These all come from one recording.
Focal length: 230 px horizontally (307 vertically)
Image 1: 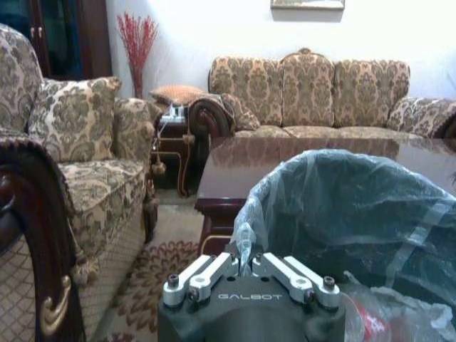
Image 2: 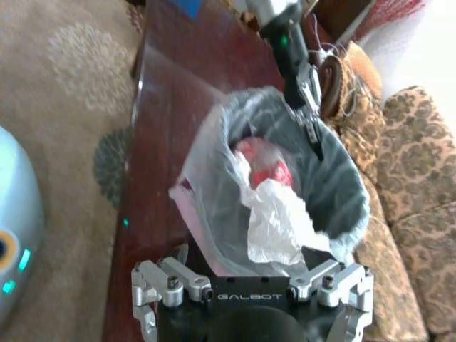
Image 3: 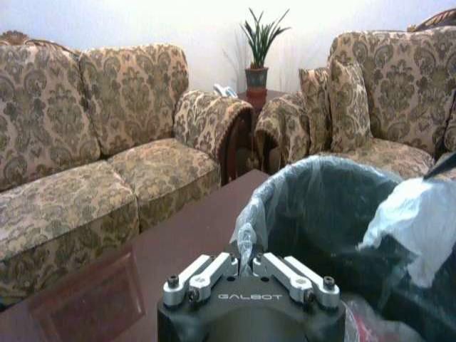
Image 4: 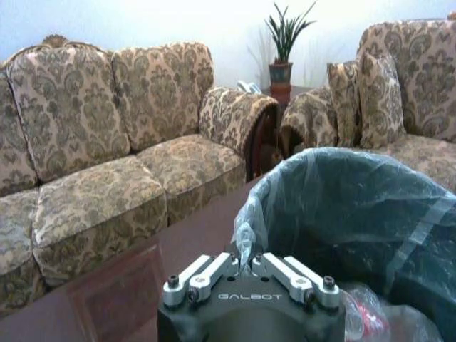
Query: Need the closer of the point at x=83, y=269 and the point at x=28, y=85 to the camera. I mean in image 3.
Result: the point at x=83, y=269
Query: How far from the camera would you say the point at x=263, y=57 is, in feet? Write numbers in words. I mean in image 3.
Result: eight feet
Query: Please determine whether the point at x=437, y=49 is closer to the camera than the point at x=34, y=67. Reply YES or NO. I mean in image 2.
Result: NO
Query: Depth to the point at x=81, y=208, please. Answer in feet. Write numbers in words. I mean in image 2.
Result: three feet
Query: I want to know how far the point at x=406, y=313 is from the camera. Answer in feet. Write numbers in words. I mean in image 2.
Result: four feet
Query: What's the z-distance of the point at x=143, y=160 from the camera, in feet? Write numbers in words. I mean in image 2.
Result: two feet
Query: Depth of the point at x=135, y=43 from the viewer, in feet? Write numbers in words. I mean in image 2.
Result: five feet
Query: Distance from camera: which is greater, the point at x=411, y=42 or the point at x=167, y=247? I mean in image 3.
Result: the point at x=411, y=42
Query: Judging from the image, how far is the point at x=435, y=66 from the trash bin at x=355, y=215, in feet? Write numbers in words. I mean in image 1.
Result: eleven feet
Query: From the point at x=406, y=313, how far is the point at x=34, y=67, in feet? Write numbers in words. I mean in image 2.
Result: seven feet
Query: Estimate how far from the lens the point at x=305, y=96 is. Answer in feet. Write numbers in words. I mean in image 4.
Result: five feet
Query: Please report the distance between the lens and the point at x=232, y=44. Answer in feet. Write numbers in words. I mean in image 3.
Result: eight feet
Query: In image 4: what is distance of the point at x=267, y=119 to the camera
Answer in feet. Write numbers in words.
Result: five feet
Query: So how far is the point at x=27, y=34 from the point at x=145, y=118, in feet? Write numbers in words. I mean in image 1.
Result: six feet
